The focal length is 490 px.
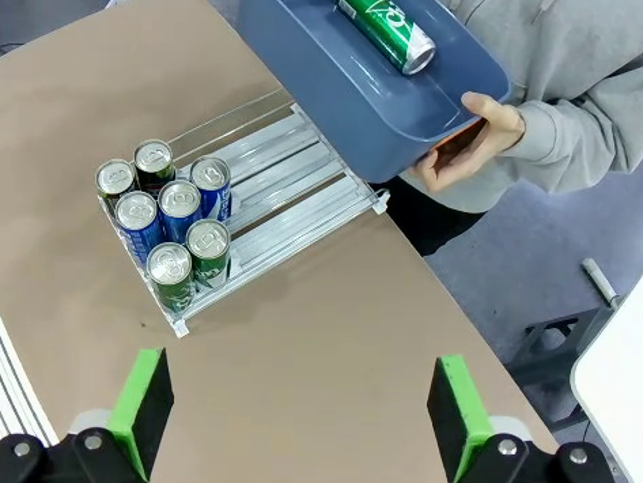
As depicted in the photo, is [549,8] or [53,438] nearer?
[549,8]

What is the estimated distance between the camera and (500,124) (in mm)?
458

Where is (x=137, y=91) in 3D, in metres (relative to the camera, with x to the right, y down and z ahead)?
(-0.320, -0.262, 0.789)

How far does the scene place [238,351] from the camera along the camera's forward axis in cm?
65.0

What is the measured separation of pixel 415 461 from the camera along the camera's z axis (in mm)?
632

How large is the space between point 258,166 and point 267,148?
0.120ft

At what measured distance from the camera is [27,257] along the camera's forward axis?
2.100 feet

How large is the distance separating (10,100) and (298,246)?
590mm

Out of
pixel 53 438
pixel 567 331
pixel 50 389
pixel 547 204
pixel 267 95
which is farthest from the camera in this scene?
pixel 547 204

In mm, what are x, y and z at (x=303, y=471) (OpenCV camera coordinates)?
(-20, 306, 603)

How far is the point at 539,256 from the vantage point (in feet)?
6.283

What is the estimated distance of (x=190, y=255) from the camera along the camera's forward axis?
56.0 centimetres

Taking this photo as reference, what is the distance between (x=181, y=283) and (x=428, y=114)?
1.146ft

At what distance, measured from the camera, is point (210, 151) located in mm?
767

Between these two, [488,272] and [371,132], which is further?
[488,272]

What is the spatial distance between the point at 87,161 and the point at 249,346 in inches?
15.51

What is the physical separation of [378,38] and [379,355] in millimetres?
426

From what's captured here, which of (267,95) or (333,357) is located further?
(267,95)

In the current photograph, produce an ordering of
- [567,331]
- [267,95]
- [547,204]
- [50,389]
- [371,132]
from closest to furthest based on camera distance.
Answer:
1. [371,132]
2. [50,389]
3. [267,95]
4. [567,331]
5. [547,204]

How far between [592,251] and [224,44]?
6.047ft

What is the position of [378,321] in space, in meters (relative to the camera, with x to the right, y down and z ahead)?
(0.084, 0.117, 0.704)

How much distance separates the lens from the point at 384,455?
0.629m

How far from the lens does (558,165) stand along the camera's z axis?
1.773 ft
